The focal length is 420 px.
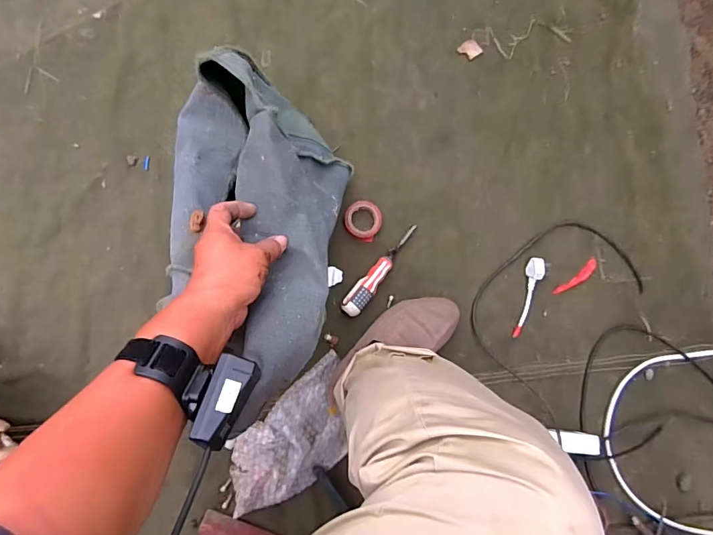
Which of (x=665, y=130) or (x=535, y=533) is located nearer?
(x=535, y=533)

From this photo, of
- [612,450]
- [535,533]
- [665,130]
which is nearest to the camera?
[535,533]

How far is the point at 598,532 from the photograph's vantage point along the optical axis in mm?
252

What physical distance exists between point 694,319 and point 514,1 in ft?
2.26

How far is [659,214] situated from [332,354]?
26.45 inches

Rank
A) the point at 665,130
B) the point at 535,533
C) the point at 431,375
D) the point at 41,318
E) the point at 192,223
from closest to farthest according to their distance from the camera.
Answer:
1. the point at 535,533
2. the point at 431,375
3. the point at 192,223
4. the point at 41,318
5. the point at 665,130

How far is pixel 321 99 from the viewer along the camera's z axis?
744 mm

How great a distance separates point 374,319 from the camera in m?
0.71

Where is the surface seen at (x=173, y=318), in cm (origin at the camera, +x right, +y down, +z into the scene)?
(-14.8, 4.1, 33.2)

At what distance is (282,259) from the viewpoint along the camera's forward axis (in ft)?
1.53

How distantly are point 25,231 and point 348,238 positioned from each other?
51.5cm

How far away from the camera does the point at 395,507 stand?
10.64 inches

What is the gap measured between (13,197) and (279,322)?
0.54m

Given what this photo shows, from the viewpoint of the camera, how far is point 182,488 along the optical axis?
0.66 meters

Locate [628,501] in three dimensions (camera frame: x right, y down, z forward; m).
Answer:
(0.451, 0.390, 0.740)

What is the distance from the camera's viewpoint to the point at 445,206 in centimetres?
76.2

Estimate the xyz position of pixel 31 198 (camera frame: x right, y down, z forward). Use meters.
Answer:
(-0.515, -0.109, 0.638)

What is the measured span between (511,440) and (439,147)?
1.935 feet

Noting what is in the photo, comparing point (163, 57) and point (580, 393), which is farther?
point (580, 393)

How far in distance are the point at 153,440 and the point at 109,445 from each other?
0.03 metres

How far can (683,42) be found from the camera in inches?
35.42

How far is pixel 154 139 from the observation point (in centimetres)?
68.3

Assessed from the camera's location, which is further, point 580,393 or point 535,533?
point 580,393
